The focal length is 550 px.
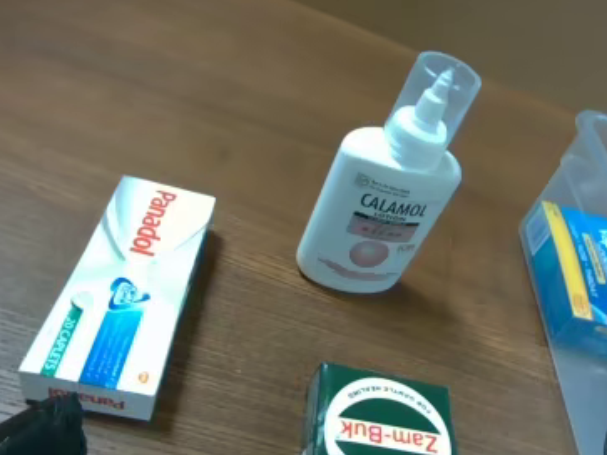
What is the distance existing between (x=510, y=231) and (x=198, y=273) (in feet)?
0.771

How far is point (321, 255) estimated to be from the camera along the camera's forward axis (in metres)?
0.294

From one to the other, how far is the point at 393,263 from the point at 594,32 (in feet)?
1.328

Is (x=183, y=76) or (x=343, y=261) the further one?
(x=183, y=76)

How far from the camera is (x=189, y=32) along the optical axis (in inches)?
18.60

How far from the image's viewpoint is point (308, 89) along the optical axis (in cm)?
46.0

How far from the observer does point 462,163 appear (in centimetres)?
44.4

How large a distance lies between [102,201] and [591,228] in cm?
28.8

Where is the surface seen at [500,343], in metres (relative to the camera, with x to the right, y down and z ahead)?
(0.118, 0.069, 0.314)

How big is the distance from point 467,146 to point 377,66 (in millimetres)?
127

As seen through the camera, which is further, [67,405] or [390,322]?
[390,322]

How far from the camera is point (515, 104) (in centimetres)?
55.8

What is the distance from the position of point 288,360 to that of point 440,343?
0.299 feet

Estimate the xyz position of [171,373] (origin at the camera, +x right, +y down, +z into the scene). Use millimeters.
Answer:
(-59, 66, 250)

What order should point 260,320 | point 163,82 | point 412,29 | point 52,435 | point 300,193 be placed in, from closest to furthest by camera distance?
point 52,435, point 260,320, point 300,193, point 163,82, point 412,29

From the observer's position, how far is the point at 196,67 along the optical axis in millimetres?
437

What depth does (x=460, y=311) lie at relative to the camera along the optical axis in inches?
12.73

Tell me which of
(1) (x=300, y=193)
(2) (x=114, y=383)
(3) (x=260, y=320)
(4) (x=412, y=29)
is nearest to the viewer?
(2) (x=114, y=383)

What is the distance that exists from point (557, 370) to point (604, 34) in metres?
0.387

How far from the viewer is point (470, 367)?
0.971 feet

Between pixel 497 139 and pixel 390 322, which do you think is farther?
pixel 497 139

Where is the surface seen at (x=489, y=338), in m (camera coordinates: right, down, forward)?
(0.111, 0.066, 0.315)

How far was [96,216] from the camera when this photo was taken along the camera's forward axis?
11.95 inches
